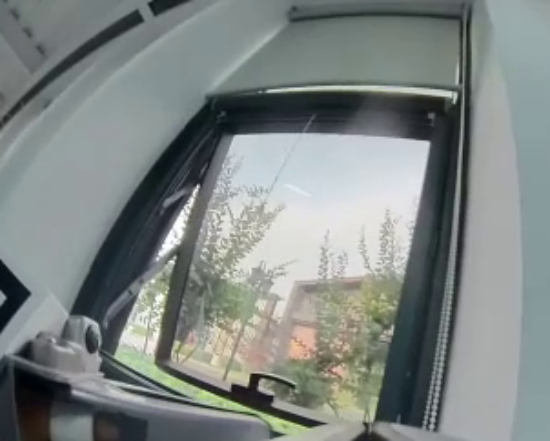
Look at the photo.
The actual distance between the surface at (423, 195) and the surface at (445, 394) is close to 35 cm.
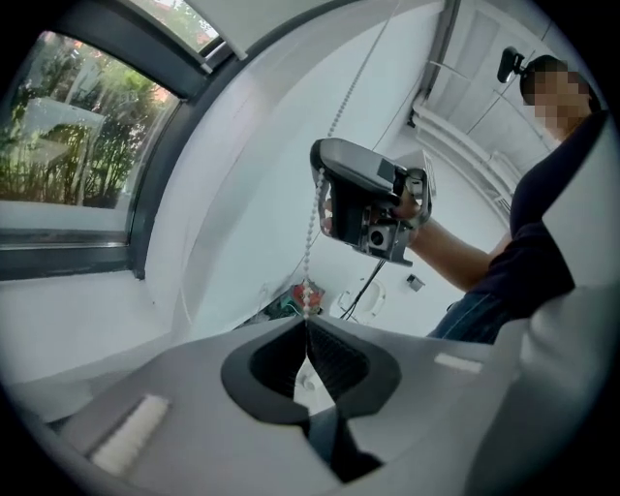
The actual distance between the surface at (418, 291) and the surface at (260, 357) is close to 195 cm.
